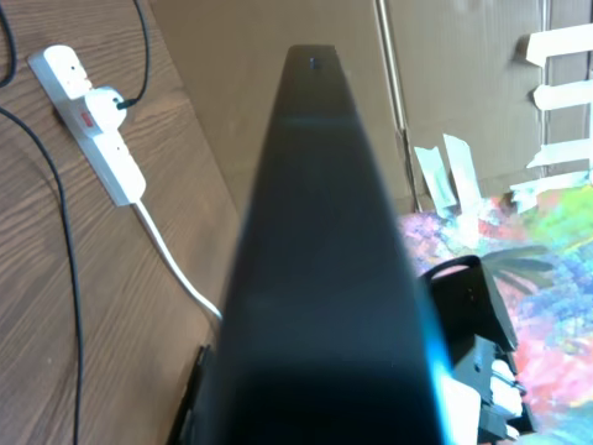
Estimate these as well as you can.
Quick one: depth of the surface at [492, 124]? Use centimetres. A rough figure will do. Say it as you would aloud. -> eighty-eight centimetres
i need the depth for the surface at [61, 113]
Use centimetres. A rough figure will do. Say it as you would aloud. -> forty-nine centimetres
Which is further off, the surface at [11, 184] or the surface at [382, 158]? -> the surface at [382, 158]
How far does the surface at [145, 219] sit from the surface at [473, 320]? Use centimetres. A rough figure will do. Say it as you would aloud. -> fifty-one centimetres
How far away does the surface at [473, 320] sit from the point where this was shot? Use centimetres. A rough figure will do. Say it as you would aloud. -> twenty-four centimetres
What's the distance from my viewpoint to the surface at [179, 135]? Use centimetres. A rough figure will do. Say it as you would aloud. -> eighty-one centimetres
